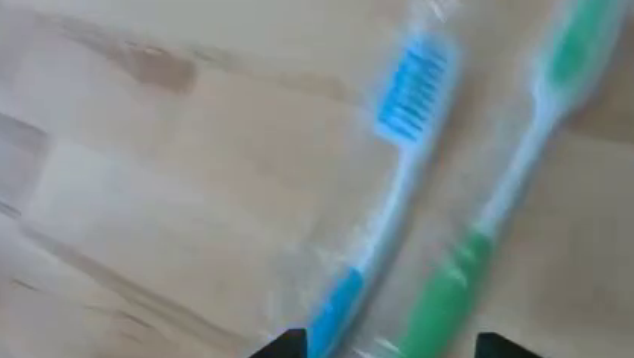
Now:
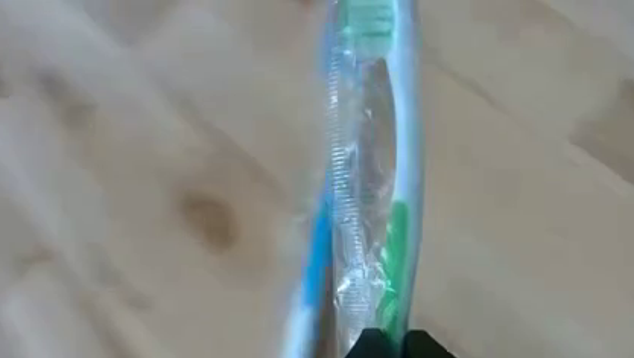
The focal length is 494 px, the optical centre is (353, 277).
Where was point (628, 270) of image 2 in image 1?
out of view
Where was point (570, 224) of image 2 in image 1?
[589, 235]
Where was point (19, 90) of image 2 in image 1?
out of view
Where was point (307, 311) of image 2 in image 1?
out of view
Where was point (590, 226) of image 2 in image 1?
[618, 228]
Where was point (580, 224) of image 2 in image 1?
[602, 231]
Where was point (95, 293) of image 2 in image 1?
out of view
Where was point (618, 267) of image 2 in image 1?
out of view
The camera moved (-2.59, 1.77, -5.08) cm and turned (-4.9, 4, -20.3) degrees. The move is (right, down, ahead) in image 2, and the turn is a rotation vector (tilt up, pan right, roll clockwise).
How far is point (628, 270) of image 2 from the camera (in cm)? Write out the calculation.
Same point in image 1: out of view, so can't triangulate
Estimated depth ≈ 16.8 cm
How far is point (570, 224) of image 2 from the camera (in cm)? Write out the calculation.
Same point in image 1: (589, 235)
Lens distortion: small
Corrected for the turn = (589, 235) rotated by (4.9, -4, 20.3) degrees = (557, 272)
Disparity in y = 272 - 224 = 48 px
Pixels from centre = 272 - 277 = -5 px
Depth = (focal length * move down - pixels from centre * move ahead) / disparity = (494 * 1.77 - (-5) * (-5.08)) / 48 = (874.38 - 25.4) / 48 = 848.98 / 48 = 17.7 cm
